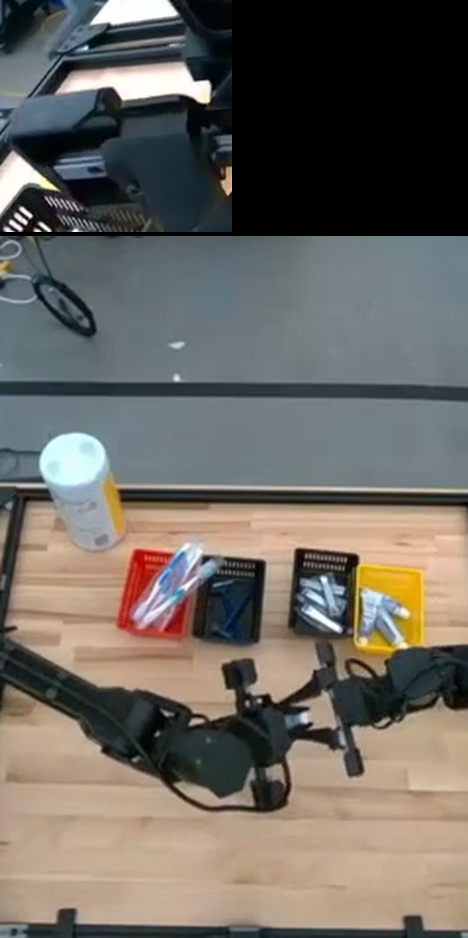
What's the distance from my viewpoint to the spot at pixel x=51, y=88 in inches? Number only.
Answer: 26.8
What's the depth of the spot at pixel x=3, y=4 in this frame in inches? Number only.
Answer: 124.7
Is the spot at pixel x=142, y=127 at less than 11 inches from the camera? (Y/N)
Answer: Y
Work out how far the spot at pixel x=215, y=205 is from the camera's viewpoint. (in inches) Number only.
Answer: 5.3
